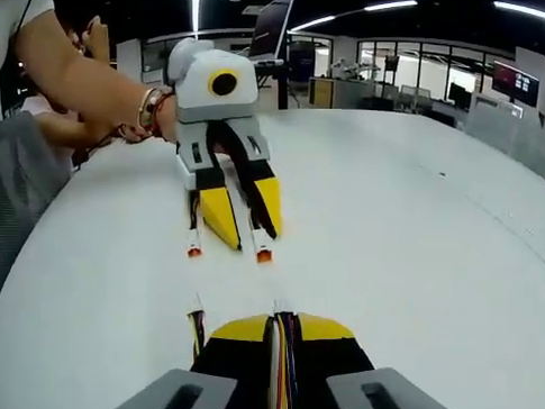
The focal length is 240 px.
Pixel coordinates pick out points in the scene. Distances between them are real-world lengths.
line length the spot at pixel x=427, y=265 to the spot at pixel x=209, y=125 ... 231 mm
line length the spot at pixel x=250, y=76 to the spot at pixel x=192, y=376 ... 220 mm
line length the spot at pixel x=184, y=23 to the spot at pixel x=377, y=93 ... 4914 mm
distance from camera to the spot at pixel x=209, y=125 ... 219 mm
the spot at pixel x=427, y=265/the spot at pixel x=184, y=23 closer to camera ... the spot at pixel x=427, y=265
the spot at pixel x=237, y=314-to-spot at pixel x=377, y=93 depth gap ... 4265 mm
